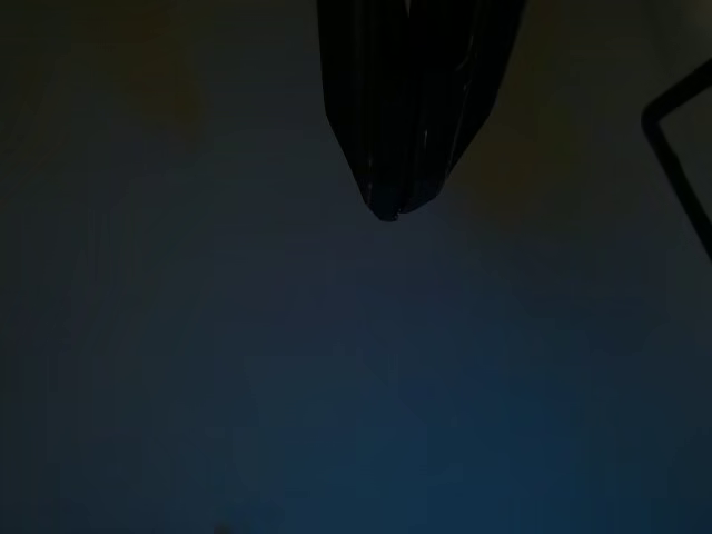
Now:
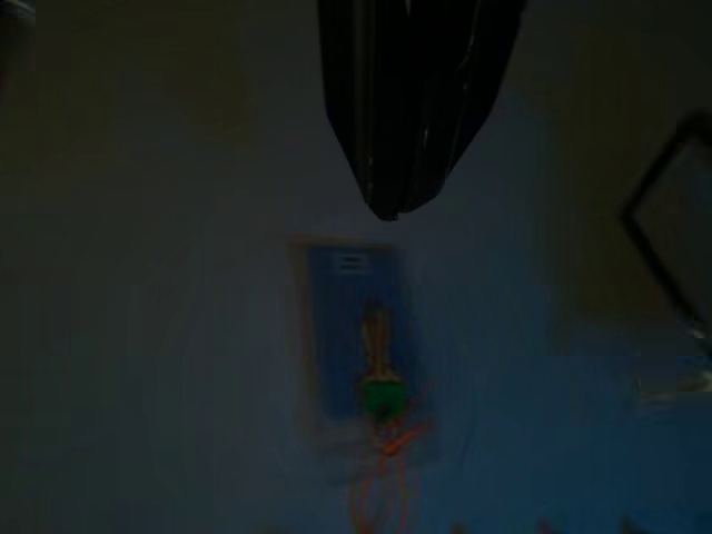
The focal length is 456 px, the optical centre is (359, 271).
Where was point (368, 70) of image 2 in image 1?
on the gripper
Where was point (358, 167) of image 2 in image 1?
on the gripper
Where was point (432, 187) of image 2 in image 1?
on the gripper
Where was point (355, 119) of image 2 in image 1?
on the gripper
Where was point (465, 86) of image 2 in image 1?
on the gripper
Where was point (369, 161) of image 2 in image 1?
on the gripper
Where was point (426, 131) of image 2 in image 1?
on the gripper
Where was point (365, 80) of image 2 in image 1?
on the gripper
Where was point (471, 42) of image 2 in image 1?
on the gripper
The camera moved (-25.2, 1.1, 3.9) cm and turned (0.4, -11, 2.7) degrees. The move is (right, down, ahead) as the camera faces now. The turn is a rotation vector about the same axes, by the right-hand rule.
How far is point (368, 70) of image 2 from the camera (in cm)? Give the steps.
Match in image 1: it moves with the camera, so can't triangulate
Estimated depth: about 6.9 cm
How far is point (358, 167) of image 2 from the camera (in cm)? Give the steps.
Match in image 1: it moves with the camera, so can't triangulate
Estimated depth: about 8.6 cm
